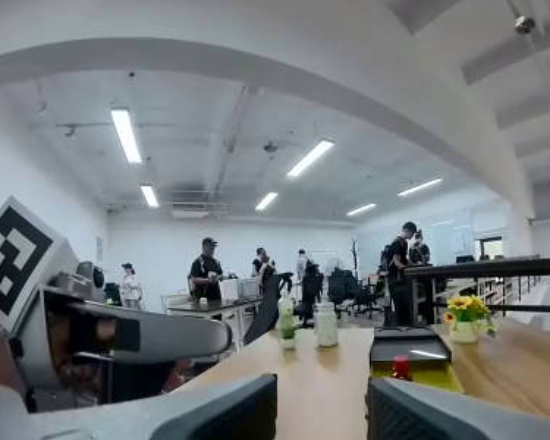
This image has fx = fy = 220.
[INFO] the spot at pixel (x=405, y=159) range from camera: 4.59 metres
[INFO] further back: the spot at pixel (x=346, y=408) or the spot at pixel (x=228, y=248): The spot at pixel (x=228, y=248)
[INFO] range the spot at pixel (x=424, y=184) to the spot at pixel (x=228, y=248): 5.23 metres
